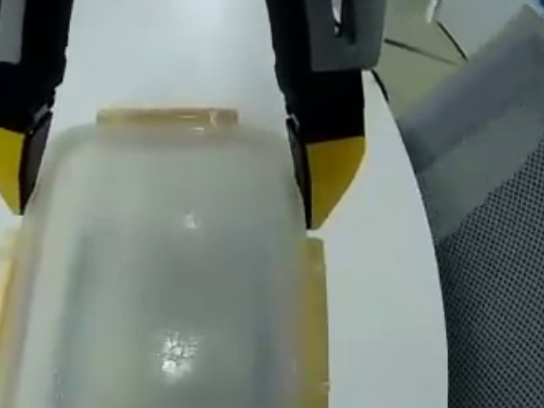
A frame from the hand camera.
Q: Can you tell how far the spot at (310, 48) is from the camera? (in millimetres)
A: 96 millimetres
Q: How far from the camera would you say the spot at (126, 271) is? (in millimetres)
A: 157 millimetres
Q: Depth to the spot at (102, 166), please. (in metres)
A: 0.177 metres
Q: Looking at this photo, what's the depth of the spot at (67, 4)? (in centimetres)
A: 8.5 centimetres
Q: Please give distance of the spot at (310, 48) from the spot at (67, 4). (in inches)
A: 3.0 inches
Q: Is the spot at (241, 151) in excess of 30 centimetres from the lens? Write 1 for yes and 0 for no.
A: 0
